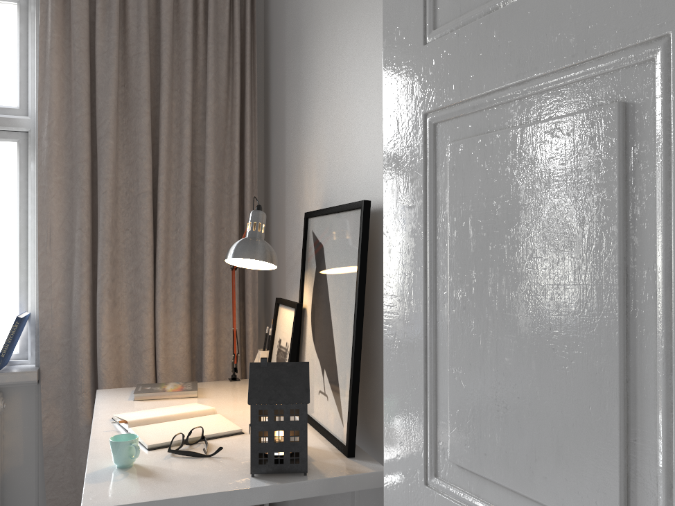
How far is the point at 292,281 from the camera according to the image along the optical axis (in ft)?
7.42

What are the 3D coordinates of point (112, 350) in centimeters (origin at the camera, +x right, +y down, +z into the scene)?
(-85, 37, 232)

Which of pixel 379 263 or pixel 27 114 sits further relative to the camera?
pixel 27 114

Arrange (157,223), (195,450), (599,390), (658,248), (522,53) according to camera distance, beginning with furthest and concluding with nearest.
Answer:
(157,223), (195,450), (522,53), (599,390), (658,248)

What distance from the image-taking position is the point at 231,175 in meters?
2.53

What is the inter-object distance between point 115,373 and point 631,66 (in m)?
2.12

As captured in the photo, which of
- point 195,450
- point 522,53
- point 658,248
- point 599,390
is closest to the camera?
point 658,248

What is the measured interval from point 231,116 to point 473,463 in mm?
1970

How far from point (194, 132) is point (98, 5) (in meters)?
0.59

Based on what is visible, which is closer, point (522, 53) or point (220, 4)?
point (522, 53)

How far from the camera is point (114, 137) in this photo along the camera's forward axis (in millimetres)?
2332

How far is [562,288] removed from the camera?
76 centimetres

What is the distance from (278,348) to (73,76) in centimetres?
131

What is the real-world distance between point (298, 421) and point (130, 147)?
59.1 inches

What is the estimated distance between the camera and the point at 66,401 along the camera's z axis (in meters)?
2.34

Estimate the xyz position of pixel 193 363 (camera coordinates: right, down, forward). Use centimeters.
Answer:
(-59, 45, 250)

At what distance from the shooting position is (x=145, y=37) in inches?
93.9

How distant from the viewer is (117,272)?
2367 mm

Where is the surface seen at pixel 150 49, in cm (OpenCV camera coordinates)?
(-75, -82, 246)

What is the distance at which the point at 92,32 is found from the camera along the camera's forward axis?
2.40m

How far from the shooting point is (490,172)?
868 millimetres

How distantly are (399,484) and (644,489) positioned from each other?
478mm

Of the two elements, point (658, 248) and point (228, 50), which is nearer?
point (658, 248)
